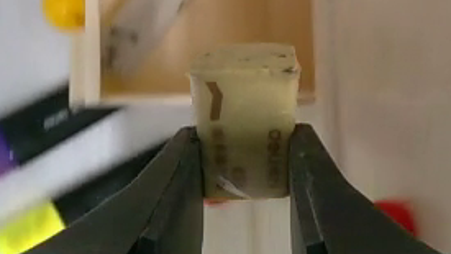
### Toward which side of the frame must the small cream eraser-like block at (248, 89) be moved to get to the yellow knob? Say left or right. Format: JSON
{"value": "left"}

### When the small cream eraser-like block at (248, 89) is moved over to the yellow knob, does it end up farther from the camera or closer to it? Format: JSON
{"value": "farther"}

### To be placed on the yellow knob, does the small cream eraser-like block at (248, 89) have to go down or up in the frame? Format: JSON
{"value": "up"}

### Is the small cream eraser-like block at (248, 89) narrow enough for the fingers, given they open to 4cm? Format: JSON
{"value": true}

